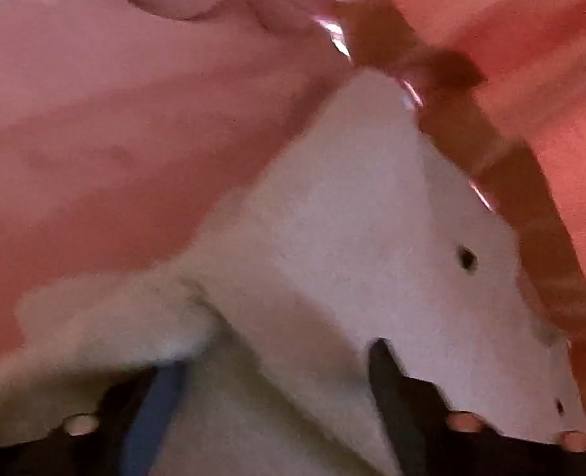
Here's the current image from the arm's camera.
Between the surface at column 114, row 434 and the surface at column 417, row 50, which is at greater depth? surface at column 417, row 50
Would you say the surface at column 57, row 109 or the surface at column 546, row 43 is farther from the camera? surface at column 546, row 43
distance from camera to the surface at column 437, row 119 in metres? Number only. 0.312
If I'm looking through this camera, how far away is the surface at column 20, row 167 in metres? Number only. 0.107
